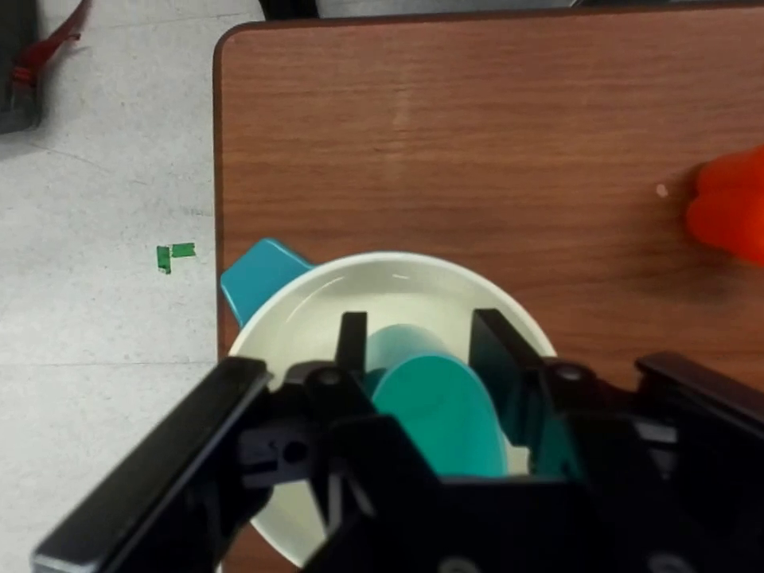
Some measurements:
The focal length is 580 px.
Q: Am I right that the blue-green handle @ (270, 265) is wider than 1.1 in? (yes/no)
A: no
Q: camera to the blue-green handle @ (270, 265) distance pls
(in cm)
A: about 21.4 cm
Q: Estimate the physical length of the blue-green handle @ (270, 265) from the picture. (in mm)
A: about 31 mm
